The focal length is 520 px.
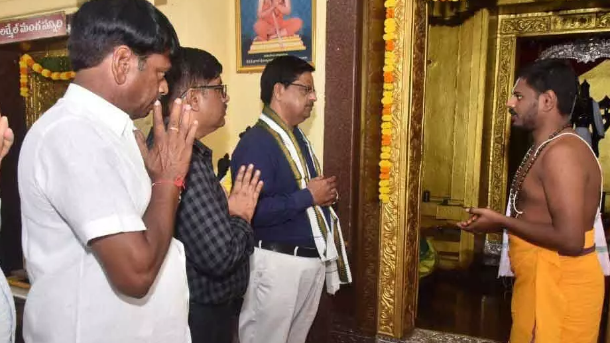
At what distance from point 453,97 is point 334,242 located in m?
3.70

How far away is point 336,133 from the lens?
138 inches

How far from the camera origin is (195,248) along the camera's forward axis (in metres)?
1.84

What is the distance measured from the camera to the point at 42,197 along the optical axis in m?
1.28

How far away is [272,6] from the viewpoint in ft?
12.1

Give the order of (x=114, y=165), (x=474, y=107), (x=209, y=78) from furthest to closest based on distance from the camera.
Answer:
1. (x=474, y=107)
2. (x=209, y=78)
3. (x=114, y=165)

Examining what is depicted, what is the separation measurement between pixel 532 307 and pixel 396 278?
52.1 inches

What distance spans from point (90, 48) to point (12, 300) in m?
0.65

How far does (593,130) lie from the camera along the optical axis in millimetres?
5855

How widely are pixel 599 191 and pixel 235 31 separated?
2.62 m

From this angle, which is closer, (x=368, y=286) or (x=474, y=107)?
(x=368, y=286)

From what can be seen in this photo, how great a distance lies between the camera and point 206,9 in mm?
3718

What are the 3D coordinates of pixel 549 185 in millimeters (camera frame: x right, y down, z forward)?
(1088, 60, 2369)

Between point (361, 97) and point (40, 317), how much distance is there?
2.56 meters

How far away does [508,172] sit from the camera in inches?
246

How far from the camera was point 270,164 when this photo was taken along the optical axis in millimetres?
2671

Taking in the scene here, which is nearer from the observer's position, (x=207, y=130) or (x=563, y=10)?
(x=207, y=130)

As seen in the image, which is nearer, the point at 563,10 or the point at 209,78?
the point at 209,78

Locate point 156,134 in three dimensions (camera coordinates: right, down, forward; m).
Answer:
(-0.43, -0.11, 1.49)

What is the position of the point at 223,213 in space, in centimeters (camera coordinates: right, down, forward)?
(-29, 15, 188)

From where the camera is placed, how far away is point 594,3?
556cm

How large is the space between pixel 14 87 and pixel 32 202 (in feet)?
13.7

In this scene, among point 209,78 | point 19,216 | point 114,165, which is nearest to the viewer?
point 114,165
